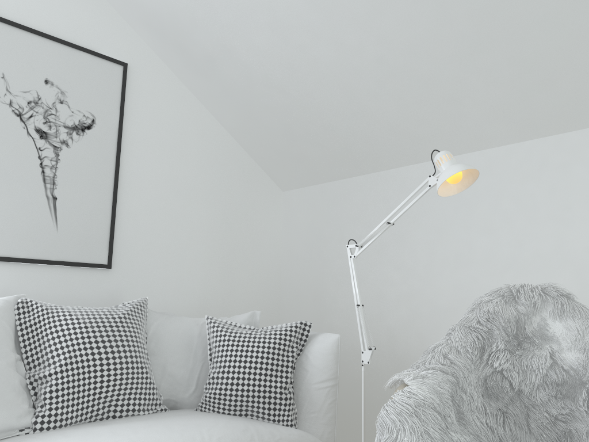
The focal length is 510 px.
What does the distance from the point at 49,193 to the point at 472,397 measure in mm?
1949

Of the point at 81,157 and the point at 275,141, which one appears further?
the point at 275,141

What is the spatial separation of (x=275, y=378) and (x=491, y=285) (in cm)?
106

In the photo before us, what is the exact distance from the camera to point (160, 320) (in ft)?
7.21

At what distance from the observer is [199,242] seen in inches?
114

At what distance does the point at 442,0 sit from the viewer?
1921 mm

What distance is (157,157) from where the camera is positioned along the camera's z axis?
2.75 meters

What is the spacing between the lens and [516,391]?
154cm

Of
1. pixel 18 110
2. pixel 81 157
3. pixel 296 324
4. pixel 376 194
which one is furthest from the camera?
pixel 376 194

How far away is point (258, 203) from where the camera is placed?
10.6 feet

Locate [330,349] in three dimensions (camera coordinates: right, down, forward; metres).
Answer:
(0.14, 0.52, 2.04)

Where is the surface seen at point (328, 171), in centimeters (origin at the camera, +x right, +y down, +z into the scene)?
(20, -29, 302)

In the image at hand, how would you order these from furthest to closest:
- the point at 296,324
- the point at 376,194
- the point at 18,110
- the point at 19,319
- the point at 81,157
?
the point at 376,194 → the point at 81,157 → the point at 18,110 → the point at 296,324 → the point at 19,319

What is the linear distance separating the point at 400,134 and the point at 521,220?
71cm

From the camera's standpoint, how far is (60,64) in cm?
242

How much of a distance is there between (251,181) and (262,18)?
1.11 meters

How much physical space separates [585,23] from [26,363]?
229 cm

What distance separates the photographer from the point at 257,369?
1989 mm

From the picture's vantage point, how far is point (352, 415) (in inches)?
109

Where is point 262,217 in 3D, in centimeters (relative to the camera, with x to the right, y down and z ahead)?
(-20, -2, 324)

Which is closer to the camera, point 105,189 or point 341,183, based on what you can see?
point 105,189

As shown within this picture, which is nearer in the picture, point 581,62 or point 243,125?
point 581,62

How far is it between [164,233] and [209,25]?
3.57 feet
